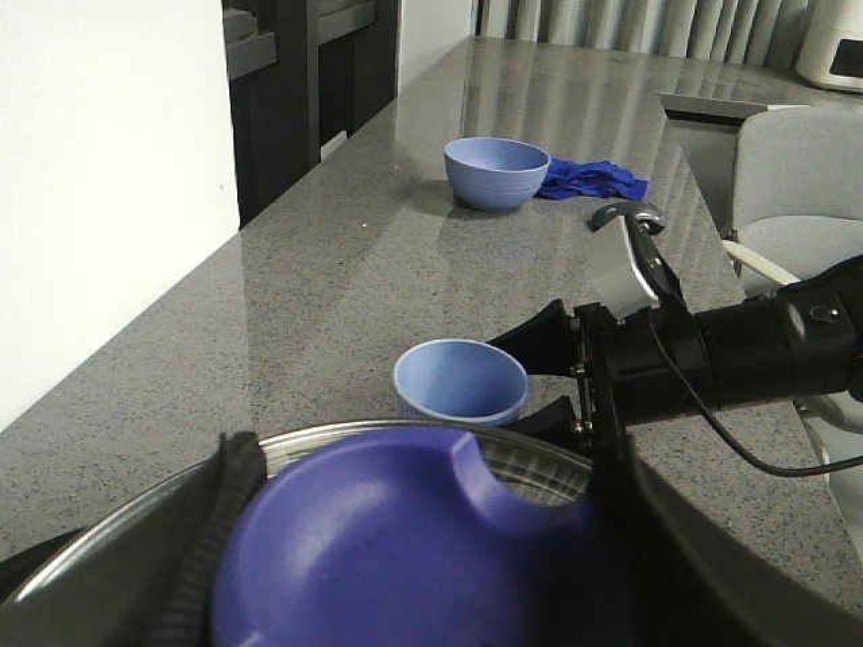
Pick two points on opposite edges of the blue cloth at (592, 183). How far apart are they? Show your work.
Actual span ≈ 5.4 cm
Endpoints: (592, 162), (592, 196)
Span in the image = 196 - 162 = 34 px
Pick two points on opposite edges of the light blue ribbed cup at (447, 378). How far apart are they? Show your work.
Actual span ≈ 8.1 cm
Endpoints: (393, 374), (528, 386)
Span in the image = sqrt((528 - 393)^2 + (386 - 374)^2) = 136 px
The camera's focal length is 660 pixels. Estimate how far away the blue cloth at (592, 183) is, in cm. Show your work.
Distance = focal length * actual span / span in the image = 660 * 5.4 / 34 = 104.8 cm
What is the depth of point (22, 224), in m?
0.452
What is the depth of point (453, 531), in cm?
10.9
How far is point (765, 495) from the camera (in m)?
0.483
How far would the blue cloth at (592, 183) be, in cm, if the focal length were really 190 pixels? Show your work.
Distance = focal length * actual span / span in the image = 190 * 5.4 / 34 = 30.2 cm
